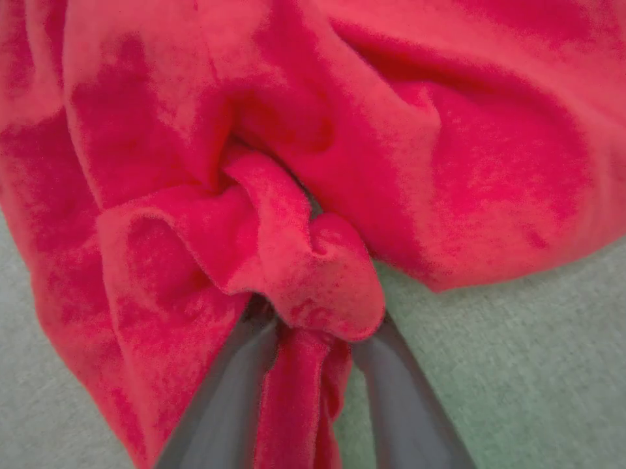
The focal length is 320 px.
does the surface at (609,398) exceed 5.7 cm in distance from the camera
Reply YES or NO.
YES
What is the Euclidean distance between the surface at (505,339) and the surface at (555,377) in cm?
around 2.0 cm
How far does the camera sit from the surface at (497,373) in cm?
around 10.5 cm
